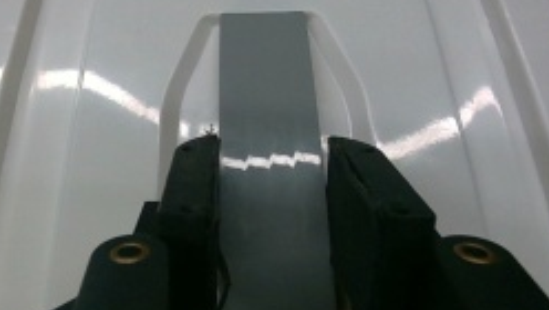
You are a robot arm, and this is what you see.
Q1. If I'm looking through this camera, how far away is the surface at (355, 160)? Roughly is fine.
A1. It's 9 centimeters away.

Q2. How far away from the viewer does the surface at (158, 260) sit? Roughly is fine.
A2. It's roughly 7 centimeters from the lens.

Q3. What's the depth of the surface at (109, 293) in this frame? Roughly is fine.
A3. 6 centimeters, roughly.

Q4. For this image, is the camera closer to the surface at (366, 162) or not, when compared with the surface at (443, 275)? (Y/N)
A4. N

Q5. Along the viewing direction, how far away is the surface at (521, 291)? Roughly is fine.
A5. The camera is 6 centimeters from the surface at (521, 291).

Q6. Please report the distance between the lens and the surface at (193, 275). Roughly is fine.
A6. Close to 7 centimeters.

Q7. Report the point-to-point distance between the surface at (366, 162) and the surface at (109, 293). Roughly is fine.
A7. Around 5 centimeters, point to point.

